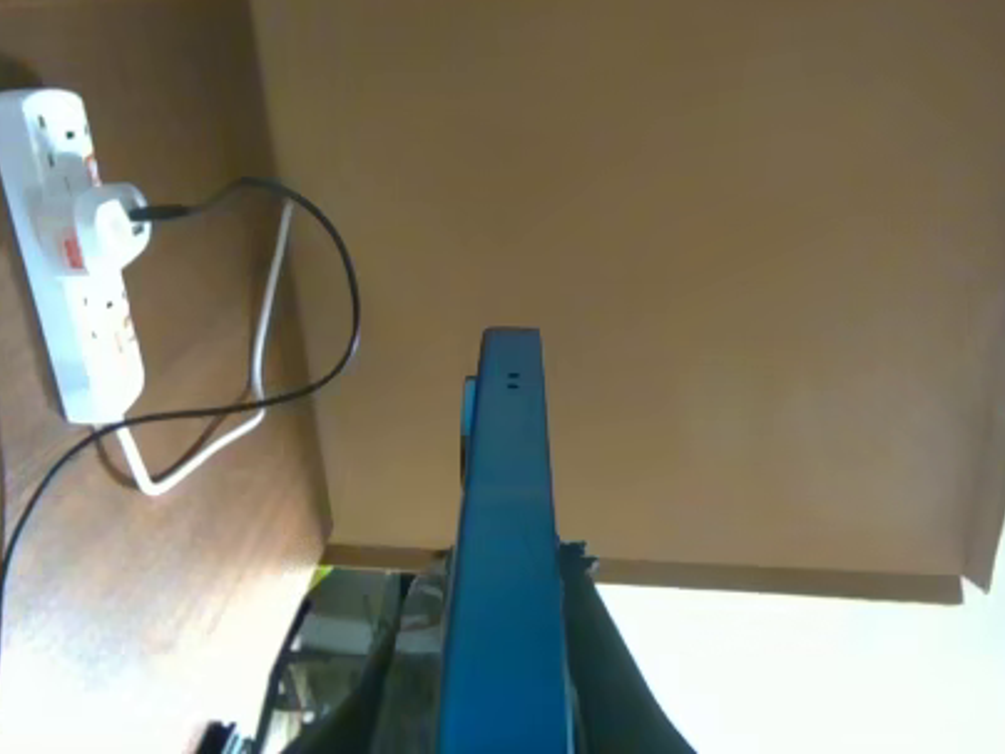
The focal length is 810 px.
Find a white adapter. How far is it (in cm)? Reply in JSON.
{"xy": [80, 240], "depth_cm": 44.9}
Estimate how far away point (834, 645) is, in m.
2.767
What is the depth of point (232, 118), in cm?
76.4
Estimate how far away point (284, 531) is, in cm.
87.3
